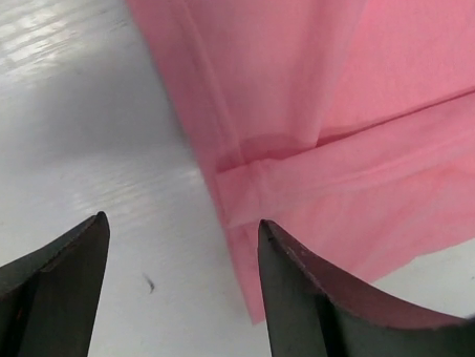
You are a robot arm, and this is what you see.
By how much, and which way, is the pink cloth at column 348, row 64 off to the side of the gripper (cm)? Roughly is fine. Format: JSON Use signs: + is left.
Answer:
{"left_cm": -8}
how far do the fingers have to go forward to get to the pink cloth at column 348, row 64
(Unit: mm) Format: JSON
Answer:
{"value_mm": 86}
